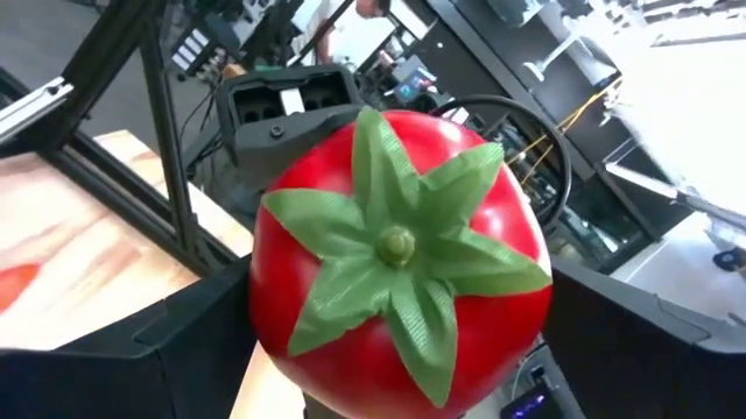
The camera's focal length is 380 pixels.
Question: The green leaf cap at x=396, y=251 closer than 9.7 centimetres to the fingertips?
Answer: Yes.

